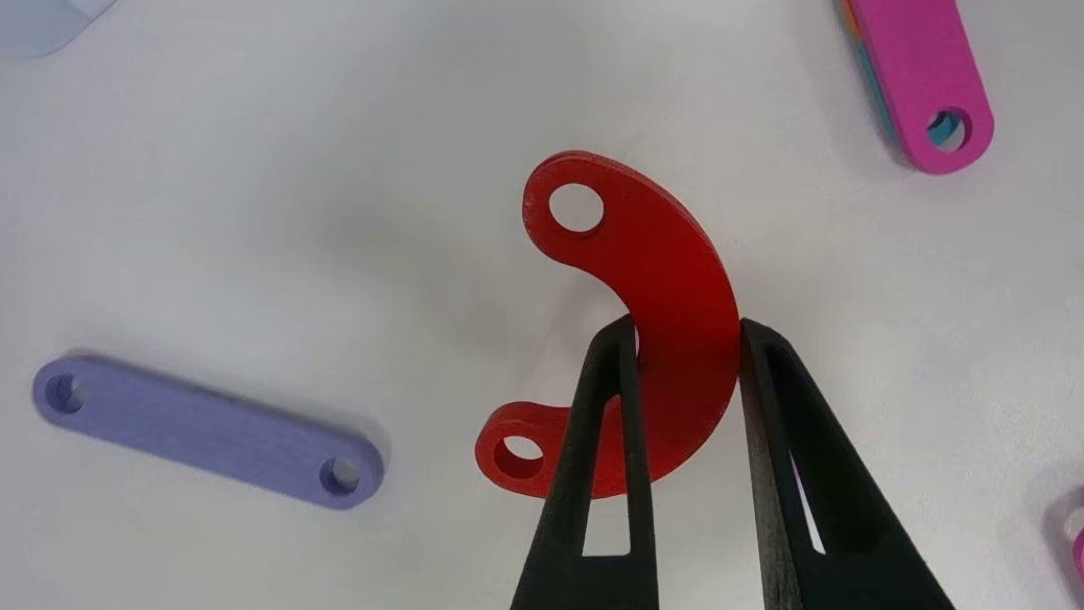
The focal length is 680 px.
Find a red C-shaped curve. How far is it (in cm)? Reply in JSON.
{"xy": [647, 250], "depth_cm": 12.2}
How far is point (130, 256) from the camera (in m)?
0.172
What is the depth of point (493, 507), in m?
0.173
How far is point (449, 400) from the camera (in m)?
0.171
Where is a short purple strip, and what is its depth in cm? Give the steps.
Location: (203, 430)
Edge pixels: (35, 377), (381, 481)
Size in the image = sqrt((381 - 35)**2 + (481 - 377)**2) = 361 px
Physical size ~ 9.1 cm
Depth = focal length * physical size / size in the image = 680 * 9.1 / 361 = 17.1 cm
